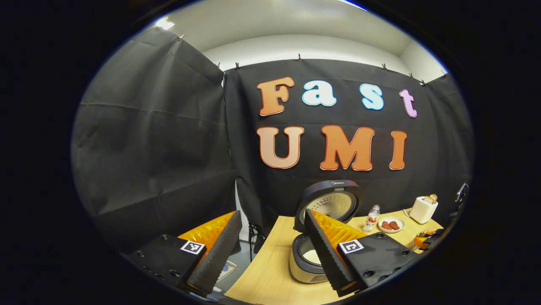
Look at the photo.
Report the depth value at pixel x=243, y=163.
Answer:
roughly 1.028 m
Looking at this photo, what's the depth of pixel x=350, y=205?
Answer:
roughly 0.382 m
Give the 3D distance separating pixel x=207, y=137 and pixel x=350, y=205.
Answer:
roughly 0.861 m
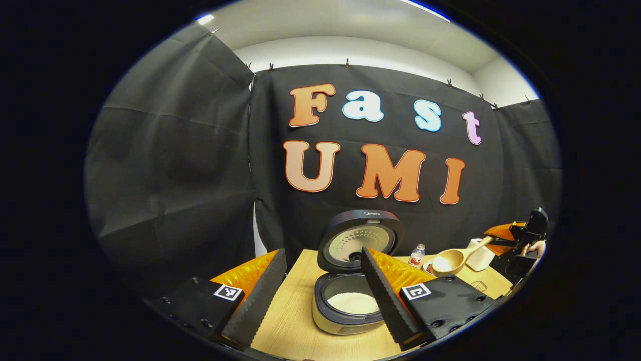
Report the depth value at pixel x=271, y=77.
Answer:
roughly 0.855 m
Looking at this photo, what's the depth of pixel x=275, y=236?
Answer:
roughly 1.041 m
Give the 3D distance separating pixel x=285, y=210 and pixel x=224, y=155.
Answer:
roughly 0.533 m
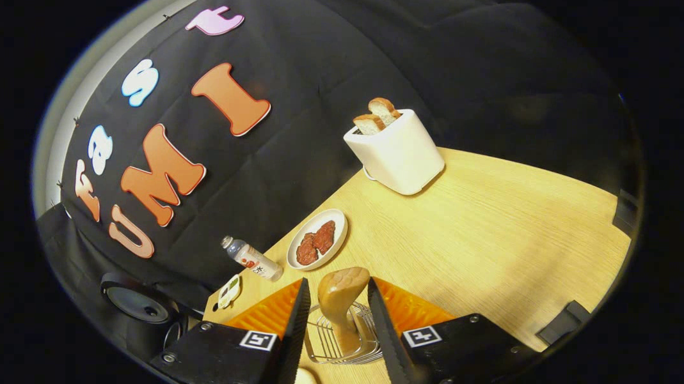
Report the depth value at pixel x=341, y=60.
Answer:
roughly 0.555 m
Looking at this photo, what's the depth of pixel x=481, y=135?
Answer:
roughly 0.581 m
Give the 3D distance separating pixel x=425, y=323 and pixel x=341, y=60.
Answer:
roughly 0.747 m
